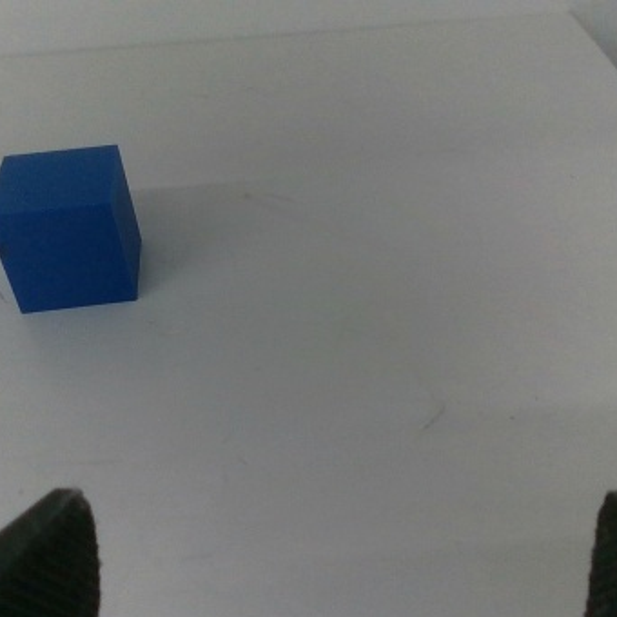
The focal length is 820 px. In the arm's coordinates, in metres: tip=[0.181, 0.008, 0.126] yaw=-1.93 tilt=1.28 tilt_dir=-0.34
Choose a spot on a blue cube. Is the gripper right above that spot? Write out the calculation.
Blue cube: pixel (64, 229)
Spot straight below the gripper: below the image
Error right in the image ≈ -0.112 m
Error up in the image ≈ 0.221 m
Image right, in the arm's axes = (cos(yaw), sin(yaw)) = (cos(-1.93), sin(-1.93)) = (-0.352, -0.936)
Image up, in the arm's axes = (-sin(yaw), cos(yaw)) = (0.936, -0.352)
Move = error right × image right + error up × image up = -0.112 × (-0.352, -0.936) + 0.221 × (0.936, -0.352) = (0.246, 0.027) m
Target = tip + move = (0.181, 0.008) + (0.246, 0.027) = (0.427, 0.035) m
Length of the move = √(0.246² + 0.027²) = 0.247 m
Lined up (within 0.02 m)? 0.247 ≥ 0.02, so no
